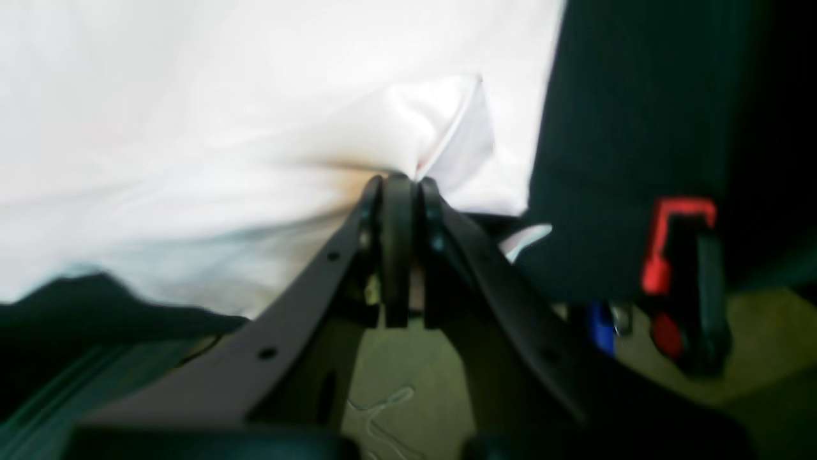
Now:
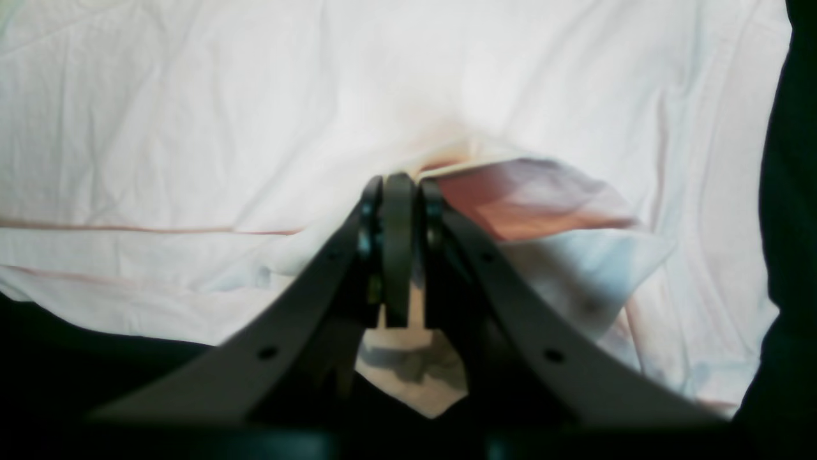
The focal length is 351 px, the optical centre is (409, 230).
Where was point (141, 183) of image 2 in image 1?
out of view
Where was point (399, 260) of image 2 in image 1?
moved
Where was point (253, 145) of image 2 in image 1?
out of view
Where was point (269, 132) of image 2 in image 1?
out of view
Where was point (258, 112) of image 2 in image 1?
out of view
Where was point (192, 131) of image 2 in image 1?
out of view
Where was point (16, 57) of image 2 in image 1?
out of view
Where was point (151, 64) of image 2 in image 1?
out of view
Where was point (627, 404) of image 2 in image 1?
on the gripper
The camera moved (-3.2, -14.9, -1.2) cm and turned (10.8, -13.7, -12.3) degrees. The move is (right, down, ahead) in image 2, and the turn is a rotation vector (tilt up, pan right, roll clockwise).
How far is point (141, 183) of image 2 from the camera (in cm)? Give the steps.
Match in image 1: out of view, so can't triangulate
Estimated depth ≈ 26.5 cm
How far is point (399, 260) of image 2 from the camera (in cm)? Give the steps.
Match in image 1: it moved, so can't triangulate
Estimated depth ≈ 9.2 cm
